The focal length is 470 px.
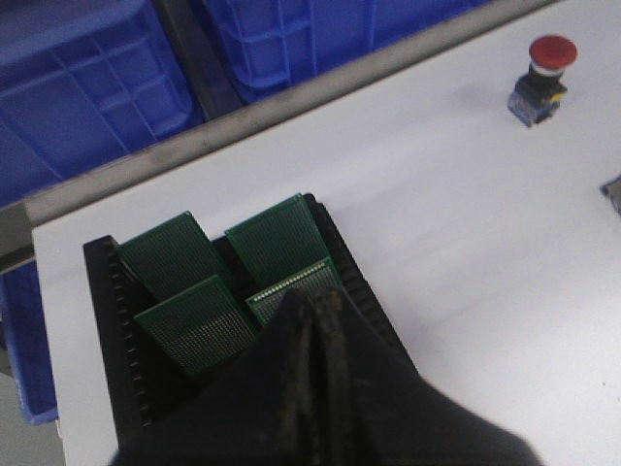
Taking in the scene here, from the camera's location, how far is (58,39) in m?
0.33

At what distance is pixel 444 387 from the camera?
13.81 inches

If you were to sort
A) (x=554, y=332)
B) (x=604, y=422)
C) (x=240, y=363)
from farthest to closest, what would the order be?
(x=554, y=332), (x=604, y=422), (x=240, y=363)

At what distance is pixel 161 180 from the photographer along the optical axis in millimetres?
486

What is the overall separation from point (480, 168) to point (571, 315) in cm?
15.1

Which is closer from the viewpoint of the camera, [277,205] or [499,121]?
[277,205]

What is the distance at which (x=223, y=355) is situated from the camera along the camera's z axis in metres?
0.35

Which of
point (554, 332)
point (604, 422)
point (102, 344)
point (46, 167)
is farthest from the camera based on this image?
point (46, 167)

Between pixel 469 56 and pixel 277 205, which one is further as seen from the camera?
pixel 469 56

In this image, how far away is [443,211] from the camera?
432mm

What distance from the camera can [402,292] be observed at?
39.4 centimetres

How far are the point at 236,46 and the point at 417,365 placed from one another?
1.034 ft

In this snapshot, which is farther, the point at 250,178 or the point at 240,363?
the point at 250,178

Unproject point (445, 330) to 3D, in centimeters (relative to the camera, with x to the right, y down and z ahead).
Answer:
(10.5, 9.3, 37.4)

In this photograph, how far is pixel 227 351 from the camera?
349mm

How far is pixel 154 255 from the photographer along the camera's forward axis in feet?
1.15

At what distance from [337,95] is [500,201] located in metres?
0.20

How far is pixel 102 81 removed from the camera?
0.38 m

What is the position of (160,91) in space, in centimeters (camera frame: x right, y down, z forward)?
(-13.3, -10.5, 42.2)

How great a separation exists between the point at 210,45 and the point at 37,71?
202mm

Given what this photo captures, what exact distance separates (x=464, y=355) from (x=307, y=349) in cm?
30.0

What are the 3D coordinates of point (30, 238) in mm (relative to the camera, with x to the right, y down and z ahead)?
(-286, 27, 489)

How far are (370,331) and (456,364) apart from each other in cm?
29.6
